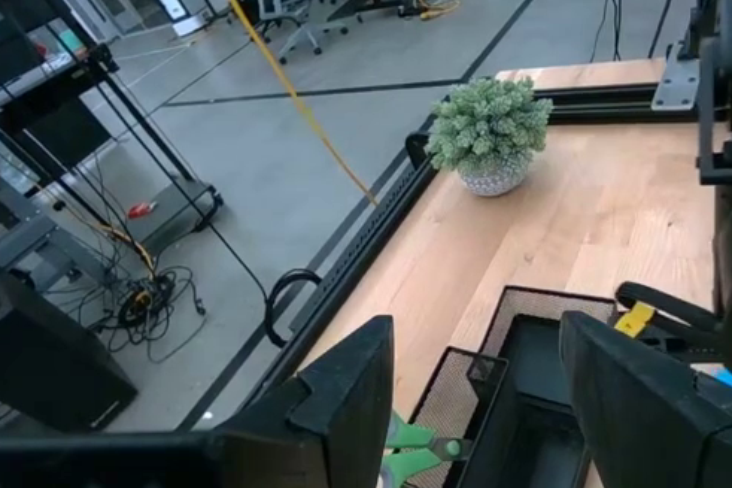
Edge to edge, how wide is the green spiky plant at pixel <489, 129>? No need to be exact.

around 14 cm

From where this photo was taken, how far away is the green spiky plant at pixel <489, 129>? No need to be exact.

around 57 cm

